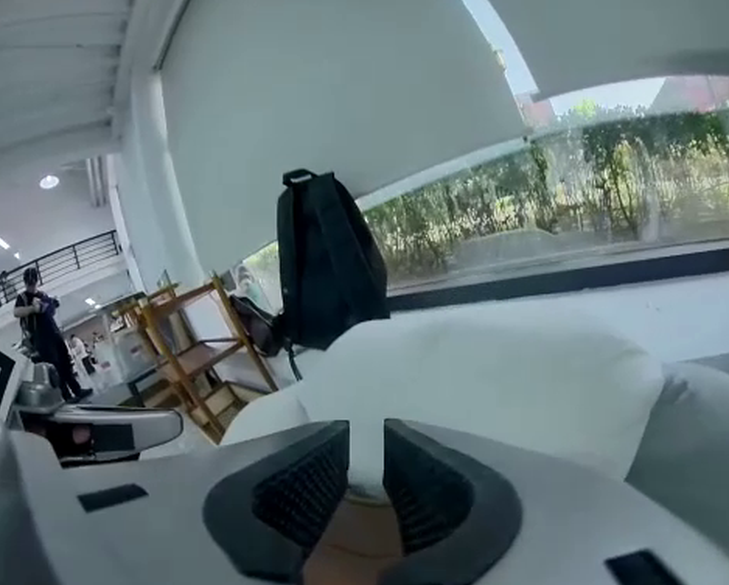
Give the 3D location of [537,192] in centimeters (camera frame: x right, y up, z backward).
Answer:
(60.8, 36.3, -68.4)

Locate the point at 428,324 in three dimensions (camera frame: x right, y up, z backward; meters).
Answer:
(0.081, -0.040, -0.288)

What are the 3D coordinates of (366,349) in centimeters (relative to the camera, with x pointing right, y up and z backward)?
(0.2, -7.7, -31.4)

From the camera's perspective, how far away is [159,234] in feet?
3.909

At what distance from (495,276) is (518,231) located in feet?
1.325

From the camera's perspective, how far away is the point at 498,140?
41.3cm

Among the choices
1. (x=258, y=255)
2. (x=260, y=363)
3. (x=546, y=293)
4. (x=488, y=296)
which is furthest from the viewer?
(x=258, y=255)

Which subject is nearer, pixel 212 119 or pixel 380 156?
pixel 380 156

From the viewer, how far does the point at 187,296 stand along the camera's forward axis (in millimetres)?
610

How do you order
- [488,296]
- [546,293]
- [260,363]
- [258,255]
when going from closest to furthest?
[546,293]
[488,296]
[260,363]
[258,255]

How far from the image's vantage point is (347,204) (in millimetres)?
570

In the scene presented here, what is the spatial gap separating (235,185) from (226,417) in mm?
1190

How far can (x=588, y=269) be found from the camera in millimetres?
400

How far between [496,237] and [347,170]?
67.1 centimetres

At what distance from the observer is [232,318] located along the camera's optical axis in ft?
2.302

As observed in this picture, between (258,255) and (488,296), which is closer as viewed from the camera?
(488,296)

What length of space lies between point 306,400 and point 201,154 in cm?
131.7

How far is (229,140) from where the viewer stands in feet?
2.724

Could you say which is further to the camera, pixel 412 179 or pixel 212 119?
pixel 212 119

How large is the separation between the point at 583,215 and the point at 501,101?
578 mm

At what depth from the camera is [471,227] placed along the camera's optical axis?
90.2 cm

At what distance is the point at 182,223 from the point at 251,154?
890 millimetres

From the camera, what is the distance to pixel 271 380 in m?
0.768
